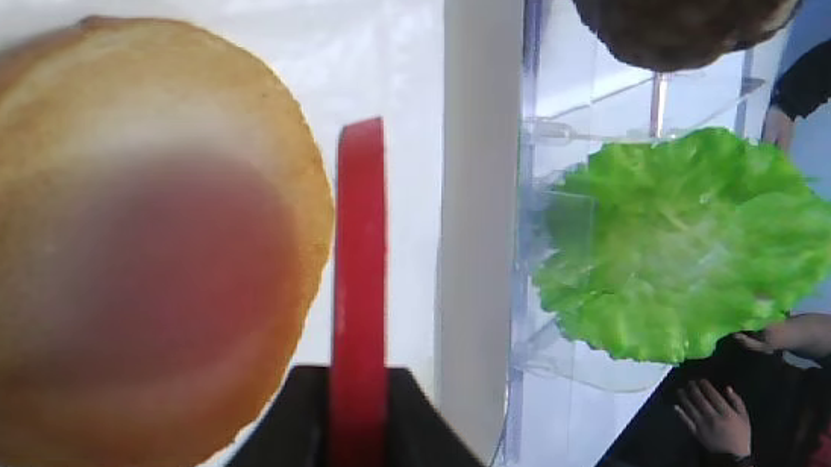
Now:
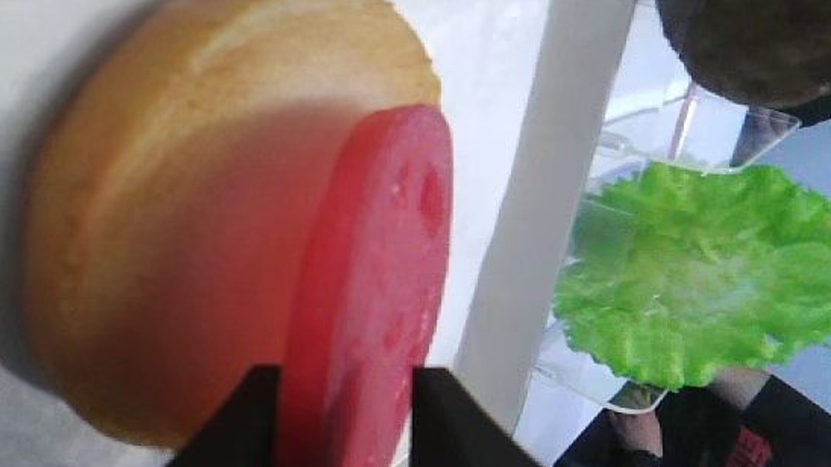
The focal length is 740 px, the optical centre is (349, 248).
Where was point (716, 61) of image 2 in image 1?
[631, 36]
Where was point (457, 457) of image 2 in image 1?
on the gripper
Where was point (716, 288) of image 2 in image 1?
[690, 255]
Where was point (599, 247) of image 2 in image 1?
[572, 235]
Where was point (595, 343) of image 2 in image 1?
[588, 330]
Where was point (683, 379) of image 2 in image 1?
[684, 353]
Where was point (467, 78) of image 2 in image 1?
[371, 92]
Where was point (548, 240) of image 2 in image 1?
[496, 232]
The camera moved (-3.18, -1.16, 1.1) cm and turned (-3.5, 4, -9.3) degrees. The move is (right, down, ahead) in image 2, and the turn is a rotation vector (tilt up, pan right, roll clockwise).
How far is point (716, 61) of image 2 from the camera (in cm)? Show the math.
Same point in image 1: (631, 36)
Lens distortion: small
Corrected for the turn = (631, 36) rotated by (3.5, -4, 9.3) degrees = (611, 37)
Shift in x = 611 - 716 = -105 px
Pixels from centre = 611 - 349 = 262 px
Depth = (focal length × move right - pixels from centre × move ahead) / shift = (740 × (-3.18) - 262 × 1.1) / (-105) = (-2353.2 - 288.2) / (-105) = -2641.4 / (-105) = 25.2 cm
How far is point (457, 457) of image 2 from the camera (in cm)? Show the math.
Same point in image 1: it moves with the camera, so can't triangulate
Depth by eye ≈ 8.7 cm
